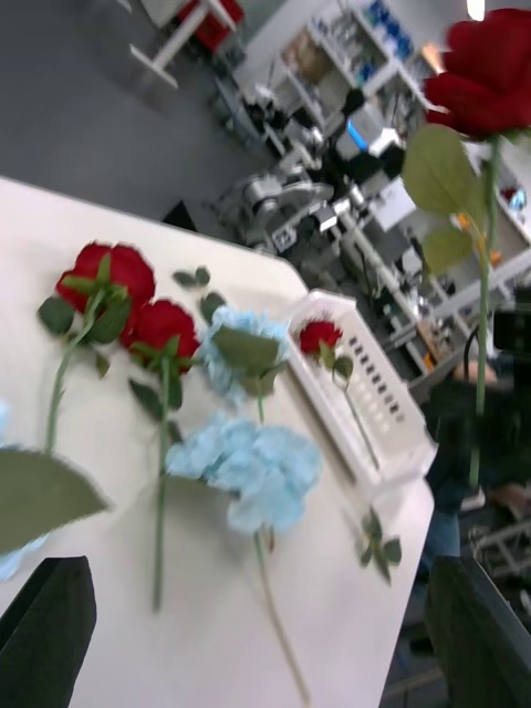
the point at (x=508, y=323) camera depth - 0.35 m
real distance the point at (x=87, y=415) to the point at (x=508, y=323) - 0.38 m
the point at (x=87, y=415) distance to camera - 0.40 m
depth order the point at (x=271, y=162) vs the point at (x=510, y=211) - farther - the point at (x=271, y=162)
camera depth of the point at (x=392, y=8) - 5.30 m
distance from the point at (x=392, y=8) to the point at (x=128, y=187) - 5.01 m
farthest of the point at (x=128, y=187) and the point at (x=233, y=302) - the point at (x=128, y=187)
